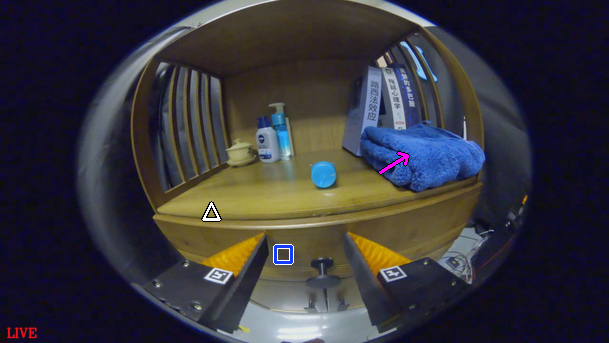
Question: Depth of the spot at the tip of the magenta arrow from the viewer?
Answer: 141 mm from the camera.

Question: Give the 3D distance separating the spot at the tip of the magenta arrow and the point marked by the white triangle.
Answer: roughly 238 mm

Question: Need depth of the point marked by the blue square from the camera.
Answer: I'd say 146 mm.

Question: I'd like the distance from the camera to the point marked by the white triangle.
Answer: 161 mm, roughly.

